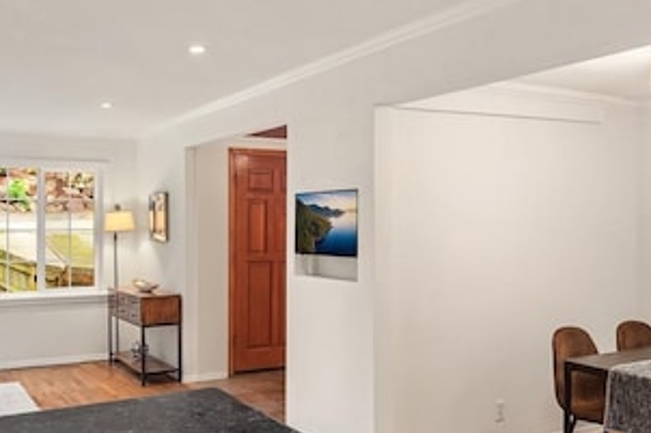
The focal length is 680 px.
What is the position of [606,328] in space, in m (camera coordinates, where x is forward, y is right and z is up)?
(5.10, 1.99, -0.81)

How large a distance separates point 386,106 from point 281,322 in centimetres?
374

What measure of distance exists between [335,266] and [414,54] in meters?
1.37

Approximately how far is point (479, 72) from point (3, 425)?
7.88 ft

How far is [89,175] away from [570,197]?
488cm

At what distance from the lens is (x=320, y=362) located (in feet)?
14.0

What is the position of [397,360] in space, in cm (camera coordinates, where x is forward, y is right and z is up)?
(405, 41, -86)

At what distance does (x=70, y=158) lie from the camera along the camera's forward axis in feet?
23.0

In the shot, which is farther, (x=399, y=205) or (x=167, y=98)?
(x=167, y=98)

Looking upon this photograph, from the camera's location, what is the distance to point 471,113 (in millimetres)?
4324

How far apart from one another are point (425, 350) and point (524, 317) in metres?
0.85

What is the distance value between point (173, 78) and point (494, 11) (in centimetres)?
229

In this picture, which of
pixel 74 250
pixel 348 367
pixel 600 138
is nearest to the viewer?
pixel 348 367

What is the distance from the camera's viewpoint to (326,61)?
411cm

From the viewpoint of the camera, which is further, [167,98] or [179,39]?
[167,98]

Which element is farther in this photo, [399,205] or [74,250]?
[74,250]

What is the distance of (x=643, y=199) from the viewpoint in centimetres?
528

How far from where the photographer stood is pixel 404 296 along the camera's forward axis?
160 inches

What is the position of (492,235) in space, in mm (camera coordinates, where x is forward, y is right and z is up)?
(4462, 1044, -130)

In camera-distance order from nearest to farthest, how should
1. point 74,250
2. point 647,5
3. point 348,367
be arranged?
point 647,5 < point 348,367 < point 74,250

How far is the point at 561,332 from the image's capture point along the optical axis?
3974mm

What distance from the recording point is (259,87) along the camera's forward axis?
15.9 feet

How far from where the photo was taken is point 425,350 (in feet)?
13.7
